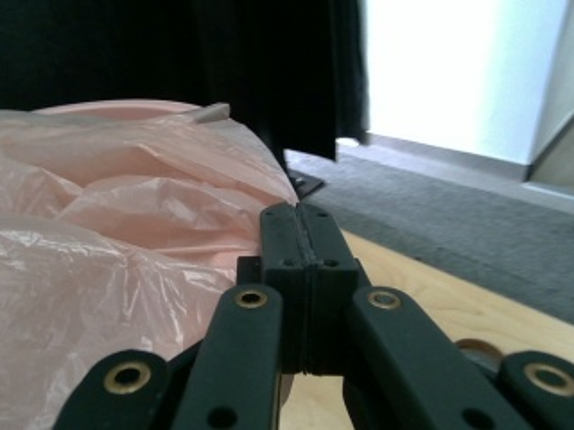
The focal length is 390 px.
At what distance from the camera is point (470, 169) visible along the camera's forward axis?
67.14 inches

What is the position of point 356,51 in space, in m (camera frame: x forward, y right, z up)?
(1.713, 0.296, 0.713)

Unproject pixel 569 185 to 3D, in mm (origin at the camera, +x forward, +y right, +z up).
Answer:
(1527, 1052, 111)

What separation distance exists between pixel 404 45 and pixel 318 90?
0.461 m

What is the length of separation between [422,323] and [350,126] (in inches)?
77.03

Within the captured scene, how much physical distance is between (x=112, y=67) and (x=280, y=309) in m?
1.336

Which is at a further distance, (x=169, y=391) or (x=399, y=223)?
(x=399, y=223)

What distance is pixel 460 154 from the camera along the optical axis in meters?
1.703

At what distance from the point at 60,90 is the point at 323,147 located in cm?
93.7

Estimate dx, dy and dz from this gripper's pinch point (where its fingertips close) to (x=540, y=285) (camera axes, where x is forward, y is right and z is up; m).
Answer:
(1.068, 0.733, -0.199)

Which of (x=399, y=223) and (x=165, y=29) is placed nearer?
(x=165, y=29)

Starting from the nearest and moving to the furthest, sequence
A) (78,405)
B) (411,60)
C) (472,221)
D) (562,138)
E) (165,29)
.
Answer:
(78,405)
(165,29)
(472,221)
(411,60)
(562,138)

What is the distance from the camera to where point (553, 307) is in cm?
111.5

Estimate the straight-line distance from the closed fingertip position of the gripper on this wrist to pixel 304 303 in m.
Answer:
0.032

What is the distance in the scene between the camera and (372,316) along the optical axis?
69mm

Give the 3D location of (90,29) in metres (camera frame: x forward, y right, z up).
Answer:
(1.105, -0.580, 0.549)

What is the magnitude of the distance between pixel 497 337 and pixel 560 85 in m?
1.538

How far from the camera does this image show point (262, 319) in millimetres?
66

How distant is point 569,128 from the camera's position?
1.862 m

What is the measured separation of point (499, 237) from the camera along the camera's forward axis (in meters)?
1.362

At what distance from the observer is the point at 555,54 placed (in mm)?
1331

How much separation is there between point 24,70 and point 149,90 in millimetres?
385

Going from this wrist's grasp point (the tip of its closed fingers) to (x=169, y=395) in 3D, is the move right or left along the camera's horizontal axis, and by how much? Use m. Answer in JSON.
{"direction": "left", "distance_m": 0.018}

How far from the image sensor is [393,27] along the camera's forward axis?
1.577m

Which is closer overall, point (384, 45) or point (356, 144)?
point (384, 45)

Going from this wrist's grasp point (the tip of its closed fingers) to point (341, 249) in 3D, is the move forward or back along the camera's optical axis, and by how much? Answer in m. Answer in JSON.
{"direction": "back", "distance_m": 0.021}

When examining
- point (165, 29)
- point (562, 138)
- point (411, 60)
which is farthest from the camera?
point (562, 138)
